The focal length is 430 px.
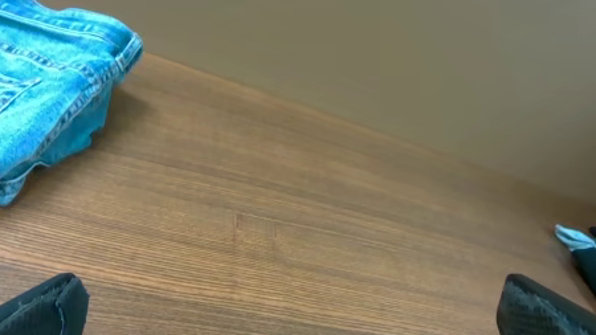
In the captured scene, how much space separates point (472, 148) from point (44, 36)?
2.125ft

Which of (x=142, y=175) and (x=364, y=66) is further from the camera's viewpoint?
(x=364, y=66)

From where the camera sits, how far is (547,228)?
67.2 centimetres

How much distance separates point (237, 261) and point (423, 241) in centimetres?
23.5

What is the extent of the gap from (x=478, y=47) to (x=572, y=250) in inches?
12.85

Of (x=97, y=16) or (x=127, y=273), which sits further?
(x=97, y=16)

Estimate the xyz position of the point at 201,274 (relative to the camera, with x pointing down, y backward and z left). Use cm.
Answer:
(7.8, -31.8, 7.0)

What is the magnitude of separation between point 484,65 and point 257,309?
522mm

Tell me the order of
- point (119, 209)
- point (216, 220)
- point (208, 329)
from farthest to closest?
point (216, 220)
point (119, 209)
point (208, 329)

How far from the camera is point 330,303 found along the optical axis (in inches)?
13.80

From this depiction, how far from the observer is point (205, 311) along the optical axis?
0.969 feet

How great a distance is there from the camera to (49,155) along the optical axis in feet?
1.075

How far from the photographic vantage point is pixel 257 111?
1.851 feet

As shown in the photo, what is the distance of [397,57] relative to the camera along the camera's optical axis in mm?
621

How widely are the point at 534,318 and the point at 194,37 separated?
0.556m

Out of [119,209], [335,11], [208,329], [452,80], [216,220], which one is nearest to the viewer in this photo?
[208,329]

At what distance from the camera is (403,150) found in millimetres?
671

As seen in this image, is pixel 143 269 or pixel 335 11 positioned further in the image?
pixel 335 11

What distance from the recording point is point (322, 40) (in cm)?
59.2

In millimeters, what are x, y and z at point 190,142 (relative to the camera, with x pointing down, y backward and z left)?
(-26, -446, 112)

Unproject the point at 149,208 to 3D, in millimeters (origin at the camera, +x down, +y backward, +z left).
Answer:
(33, -346, 120)

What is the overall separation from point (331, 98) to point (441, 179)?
0.668 ft

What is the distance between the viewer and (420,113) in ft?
2.241
